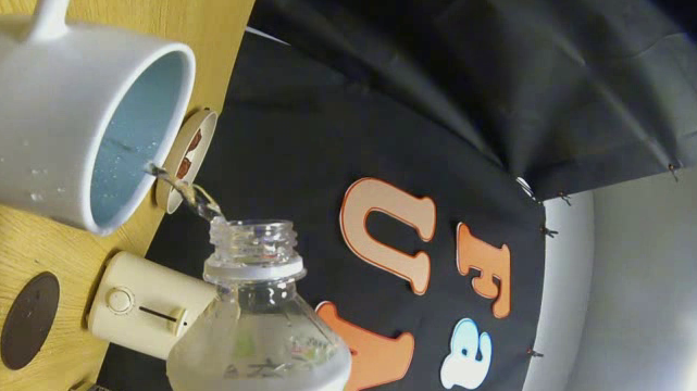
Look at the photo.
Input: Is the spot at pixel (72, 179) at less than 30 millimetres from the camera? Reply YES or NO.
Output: NO
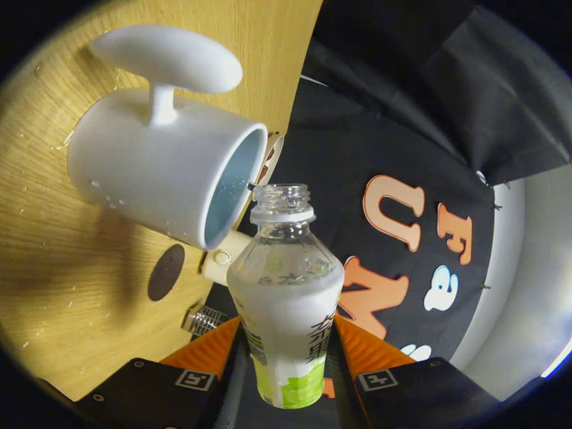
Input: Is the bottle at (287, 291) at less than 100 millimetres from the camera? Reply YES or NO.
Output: YES
